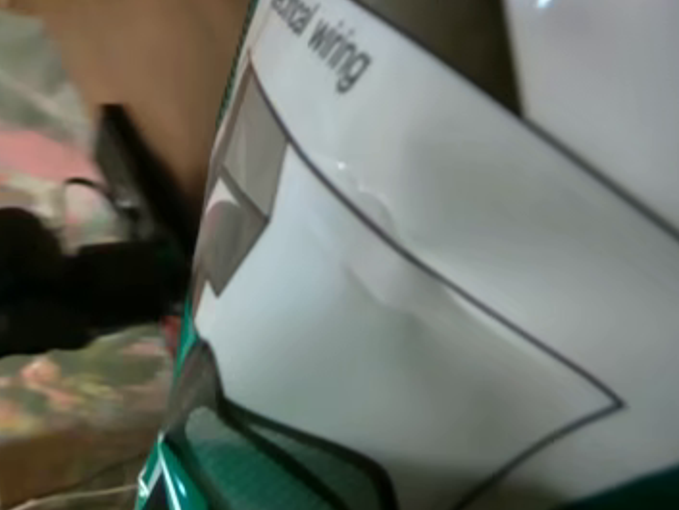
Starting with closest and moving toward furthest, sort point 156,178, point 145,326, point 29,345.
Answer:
point 29,345, point 145,326, point 156,178

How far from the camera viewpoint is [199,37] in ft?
1.405

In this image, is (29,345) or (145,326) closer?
(29,345)

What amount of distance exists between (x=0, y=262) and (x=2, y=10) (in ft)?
1.955

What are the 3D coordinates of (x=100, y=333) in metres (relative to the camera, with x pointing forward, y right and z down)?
(0.405, -0.161, 0.054)

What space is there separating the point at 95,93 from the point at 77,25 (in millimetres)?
92

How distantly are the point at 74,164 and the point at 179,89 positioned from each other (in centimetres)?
64.0

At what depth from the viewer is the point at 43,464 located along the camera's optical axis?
1.465 m

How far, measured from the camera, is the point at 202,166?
1.448 ft

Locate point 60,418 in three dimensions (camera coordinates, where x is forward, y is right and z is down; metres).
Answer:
(1.484, -0.694, 0.410)

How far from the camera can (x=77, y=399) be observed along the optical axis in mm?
1462

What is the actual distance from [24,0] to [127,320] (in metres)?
0.609

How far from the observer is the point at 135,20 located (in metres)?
0.513

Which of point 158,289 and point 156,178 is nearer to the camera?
point 158,289

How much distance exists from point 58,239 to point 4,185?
0.684 meters

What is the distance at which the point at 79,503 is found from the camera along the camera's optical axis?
4.674 feet

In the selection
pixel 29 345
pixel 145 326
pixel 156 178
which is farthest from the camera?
pixel 156 178

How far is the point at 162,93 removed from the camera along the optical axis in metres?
0.483

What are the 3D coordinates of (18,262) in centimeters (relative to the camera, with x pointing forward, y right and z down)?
(36.2, -19.9, 0.5)

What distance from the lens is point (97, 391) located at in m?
1.483

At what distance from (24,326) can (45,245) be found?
0.055m

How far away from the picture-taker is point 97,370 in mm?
1427
